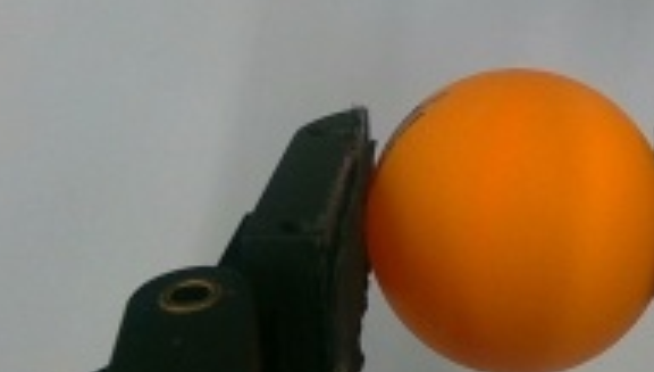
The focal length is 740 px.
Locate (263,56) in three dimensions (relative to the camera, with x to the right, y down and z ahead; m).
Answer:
(-0.026, -0.056, 0.326)

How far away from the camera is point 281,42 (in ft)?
1.07

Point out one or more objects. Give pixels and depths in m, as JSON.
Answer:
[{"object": "ball", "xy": [519, 223], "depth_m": 0.073}]

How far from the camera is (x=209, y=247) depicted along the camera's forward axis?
1.008 ft

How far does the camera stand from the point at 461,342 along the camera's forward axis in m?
0.08

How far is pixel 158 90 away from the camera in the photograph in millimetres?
339

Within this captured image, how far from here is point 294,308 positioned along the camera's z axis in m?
0.07

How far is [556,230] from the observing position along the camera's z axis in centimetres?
7.3

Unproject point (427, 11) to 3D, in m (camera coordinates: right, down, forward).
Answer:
(0.042, -0.073, 0.305)

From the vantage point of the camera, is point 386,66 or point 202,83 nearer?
point 386,66

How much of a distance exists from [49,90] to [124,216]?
0.259 ft

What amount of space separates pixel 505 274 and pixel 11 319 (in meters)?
0.29

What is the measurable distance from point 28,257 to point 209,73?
4.18 inches

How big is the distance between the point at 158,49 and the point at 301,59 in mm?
70

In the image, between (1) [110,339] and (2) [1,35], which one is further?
(2) [1,35]

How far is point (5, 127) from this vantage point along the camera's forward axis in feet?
1.19

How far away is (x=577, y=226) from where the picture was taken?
0.239 feet

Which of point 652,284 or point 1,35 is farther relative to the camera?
point 1,35
